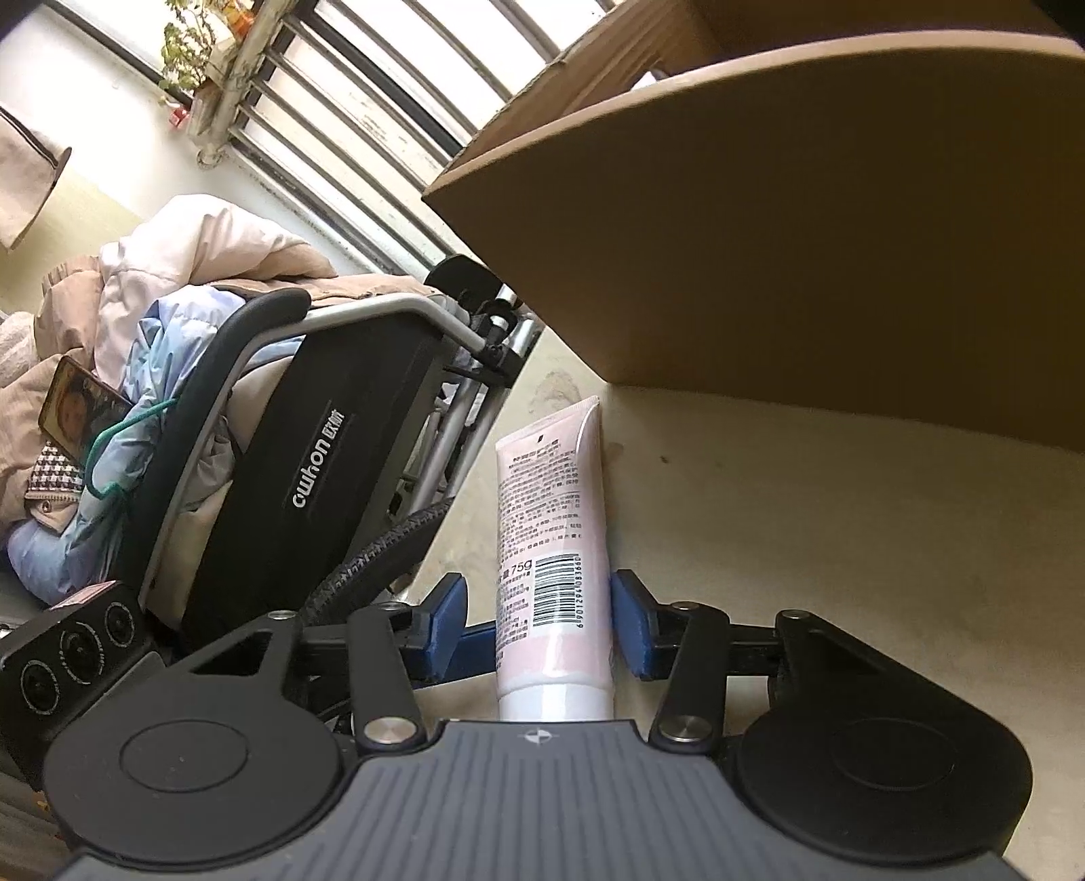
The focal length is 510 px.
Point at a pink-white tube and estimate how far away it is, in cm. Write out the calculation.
Position in the image: (551, 545)
Endpoints: (499, 561), (607, 558)
Apparent span = √((607 − 499)² + (561 − 558)²) = 108 px
Real span ≈ 3.0 cm
Depth = focal length × real span / apparent span = 510 × 3.0 / 108 = 14.2 cm
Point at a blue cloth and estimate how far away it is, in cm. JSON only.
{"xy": [178, 325], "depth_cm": 29.7}
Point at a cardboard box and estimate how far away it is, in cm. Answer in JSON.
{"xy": [853, 221], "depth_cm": 7.9}
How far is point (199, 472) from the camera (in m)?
0.31
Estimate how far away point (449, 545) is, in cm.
23.3
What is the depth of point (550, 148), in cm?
10.3
